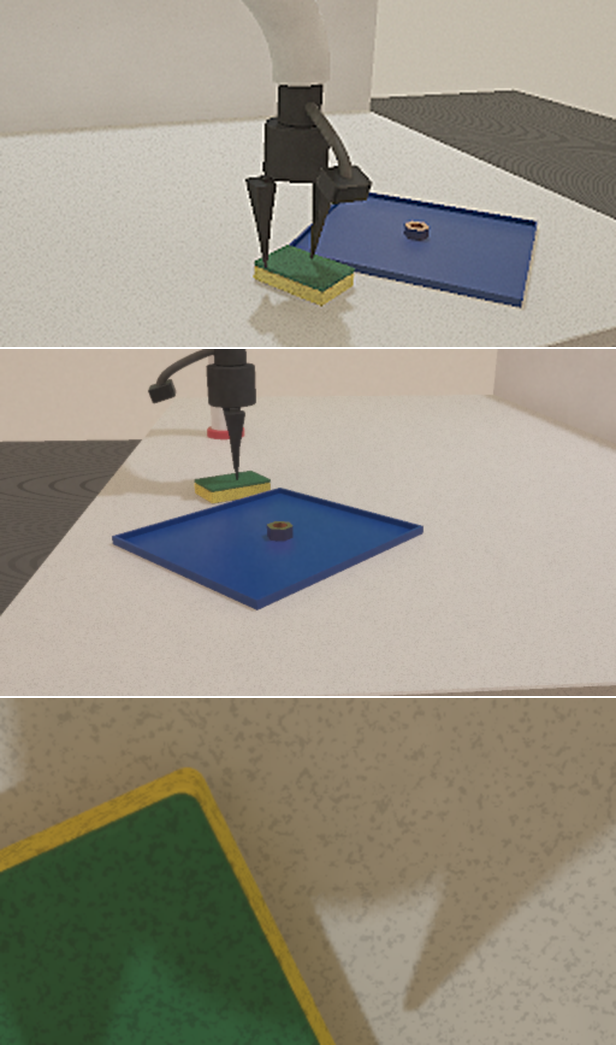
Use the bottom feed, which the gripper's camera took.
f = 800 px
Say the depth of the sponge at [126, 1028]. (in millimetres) I'd say 150 millimetres.
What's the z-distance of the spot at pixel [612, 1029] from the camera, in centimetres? About 19.0 centimetres from the camera.
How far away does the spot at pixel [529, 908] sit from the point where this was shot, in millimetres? Around 177 millimetres.
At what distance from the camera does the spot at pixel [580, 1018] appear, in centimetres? About 18.8 centimetres from the camera.
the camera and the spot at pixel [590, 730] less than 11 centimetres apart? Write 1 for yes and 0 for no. 0
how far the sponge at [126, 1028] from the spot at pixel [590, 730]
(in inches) Around 4.3 inches.
